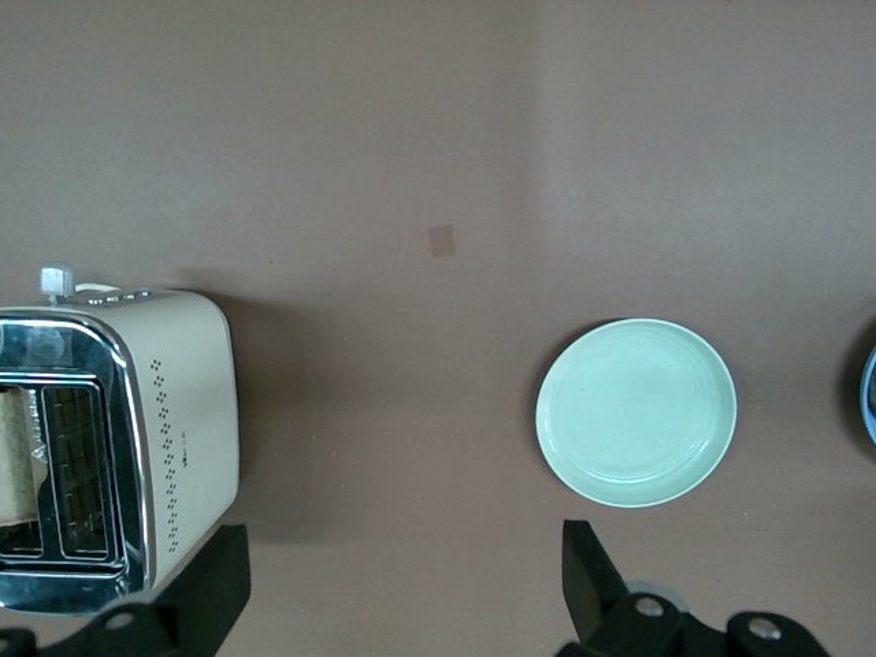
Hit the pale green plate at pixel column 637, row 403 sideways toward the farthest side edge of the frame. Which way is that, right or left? left
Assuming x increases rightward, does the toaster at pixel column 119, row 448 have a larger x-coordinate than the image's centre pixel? no
